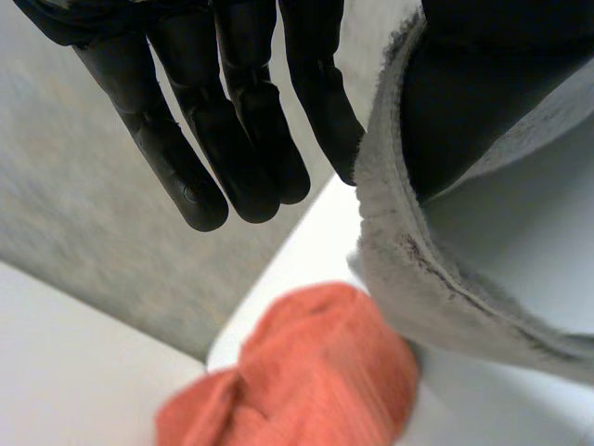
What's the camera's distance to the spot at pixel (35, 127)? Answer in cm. That's 54.1 cm.
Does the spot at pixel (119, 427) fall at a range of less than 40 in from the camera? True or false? True.
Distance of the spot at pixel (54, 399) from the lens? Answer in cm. I'd estimate 43.3 cm.
